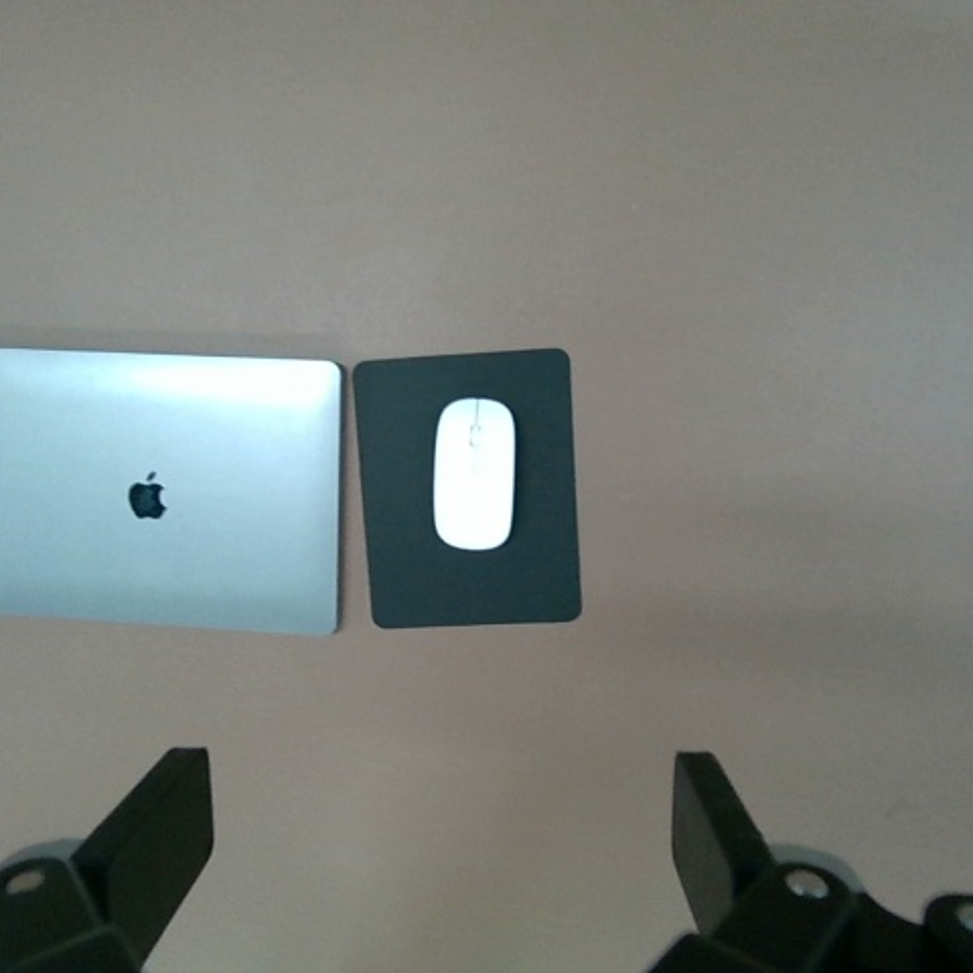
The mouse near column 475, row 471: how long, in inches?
4.4 inches.
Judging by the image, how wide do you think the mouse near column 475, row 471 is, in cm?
5.8 centimetres.
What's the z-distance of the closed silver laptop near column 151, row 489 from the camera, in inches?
23.7 inches.
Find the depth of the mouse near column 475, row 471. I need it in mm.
576 millimetres.
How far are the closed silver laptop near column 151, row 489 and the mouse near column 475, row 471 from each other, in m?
0.252 metres.
